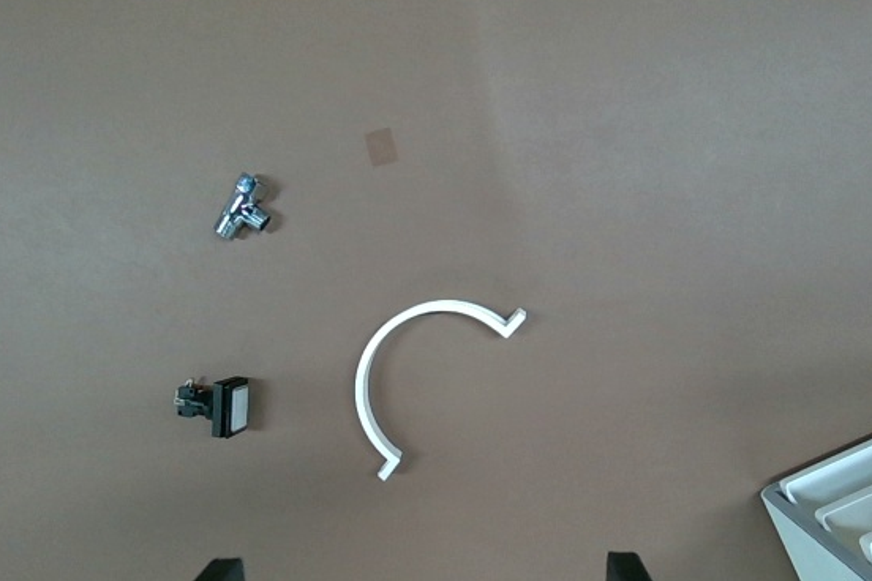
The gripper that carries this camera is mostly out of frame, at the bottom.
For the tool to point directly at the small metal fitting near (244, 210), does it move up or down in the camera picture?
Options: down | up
up
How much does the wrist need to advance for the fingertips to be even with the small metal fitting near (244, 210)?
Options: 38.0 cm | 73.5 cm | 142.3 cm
38.0 cm
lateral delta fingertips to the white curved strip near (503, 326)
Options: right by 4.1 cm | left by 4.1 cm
right by 4.1 cm
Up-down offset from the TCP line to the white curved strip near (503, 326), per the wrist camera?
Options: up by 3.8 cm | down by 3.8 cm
up by 3.8 cm
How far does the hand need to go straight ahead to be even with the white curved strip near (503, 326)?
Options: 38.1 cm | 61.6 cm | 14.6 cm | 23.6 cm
38.1 cm
